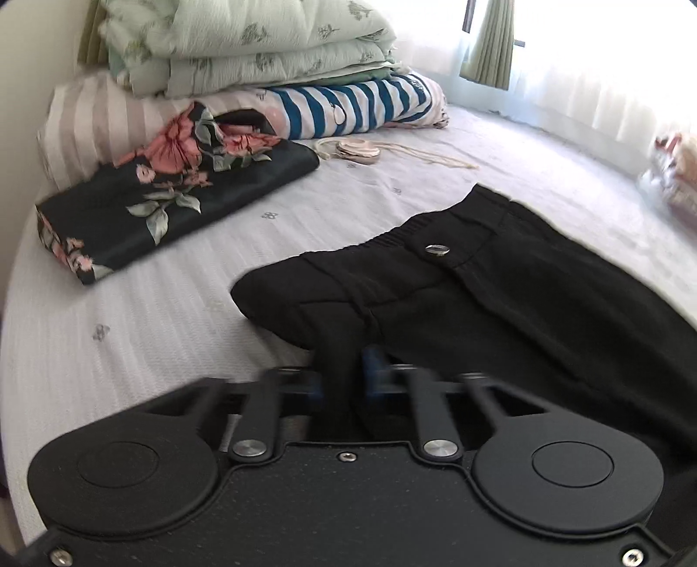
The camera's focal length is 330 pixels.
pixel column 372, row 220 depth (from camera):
296 millimeters
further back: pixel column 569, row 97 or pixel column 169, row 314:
pixel column 569, row 97
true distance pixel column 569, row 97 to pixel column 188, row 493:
1713 millimeters
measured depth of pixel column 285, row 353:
166 millimeters
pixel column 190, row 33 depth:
239 millimeters
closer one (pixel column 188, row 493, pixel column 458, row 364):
pixel column 188, row 493
